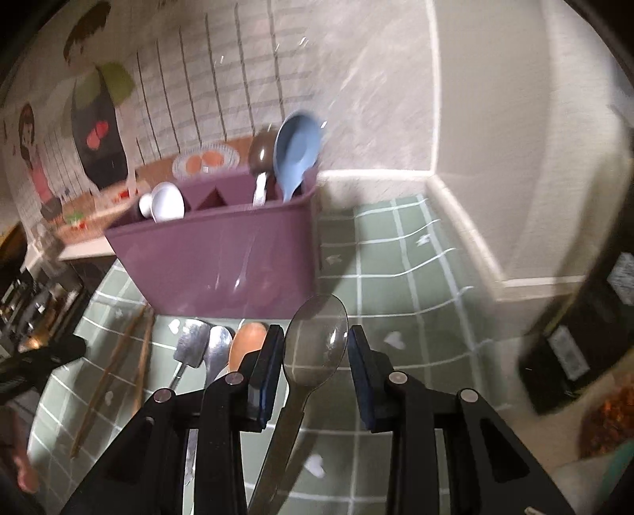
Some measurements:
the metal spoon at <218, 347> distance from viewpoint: 182 millimetres.
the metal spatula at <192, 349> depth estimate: 183 millimetres.
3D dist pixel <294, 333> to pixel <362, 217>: 208 millimetres.
